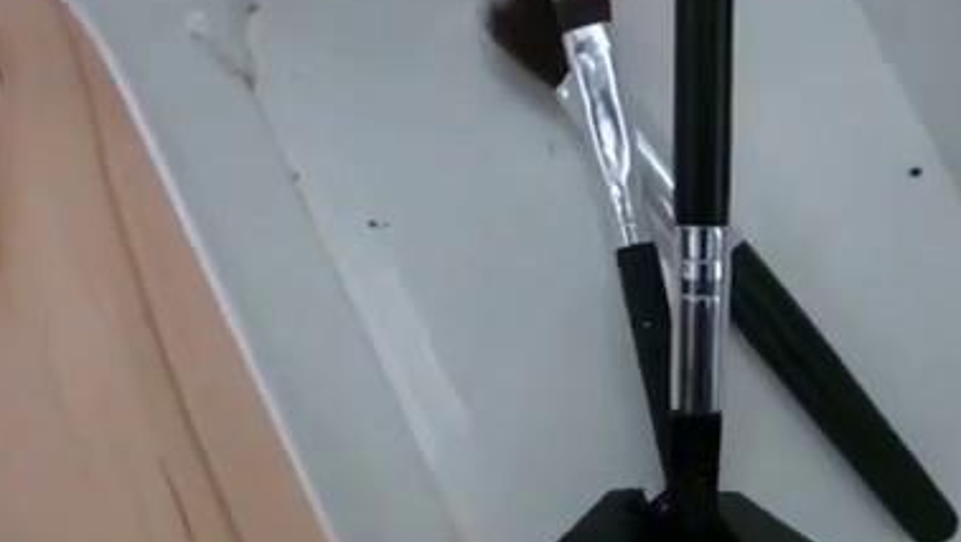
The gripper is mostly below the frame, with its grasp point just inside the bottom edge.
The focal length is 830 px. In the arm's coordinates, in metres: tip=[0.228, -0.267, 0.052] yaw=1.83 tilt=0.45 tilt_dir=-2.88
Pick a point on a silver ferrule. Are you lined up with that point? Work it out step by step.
Silver ferrule: pixel (702, 240)
Going straight down, the gripper lands at: (649, 498)
Error right in the image ~ 0.002 m
Error up in the image ~ 0.035 m
Image right, in the arm's axes = (cos(yaw), sin(yaw)) = (cos(1.83), sin(1.83)) = (-0.256, 0.967)
Image up, in the arm's axes = (-sin(yaw), cos(yaw)) = (-0.967, -0.256)
Move = error right * image right + error up * image up = 0.002 * (-0.256, 0.967) + 0.035 * (-0.967, -0.256) = (-0.034, -0.007) m
Goal = tip + move = (0.228, -0.267) + (-0.034, -0.007) = (0.194, -0.274) m
Distance to move = sqrt((-0.034)**2 + (-0.007)**2) = 0.035 m
Lined up (within 0.02 m)? 0.035 >= 0.02, so no
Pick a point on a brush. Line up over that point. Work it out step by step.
Brush: pixel (786, 339)
Going straight down, the gripper lands at: (649, 498)
Error right in the image ~ 0.026 m
Error up in the image ~ 0.032 m
Image right, in the arm's axes = (cos(yaw), sin(yaw)) = (cos(1.83), sin(1.83)) = (-0.256, 0.967)
Image up, in the arm's axes = (-sin(yaw), cos(yaw)) = (-0.967, -0.256)
Move = error right * image right + error up * image up = 0.026 * (-0.256, 0.967) + 0.032 * (-0.967, -0.256) = (-0.038, 0.017) m
Goal = tip + move = (0.228, -0.267) + (-0.038, 0.017) = (0.190, -0.250) m
Distance to move = sqrt((-0.038)**2 + 0.017**2) = 0.042 m
Lined up already (within 0.02 m)? 0.042 >= 0.02, so no
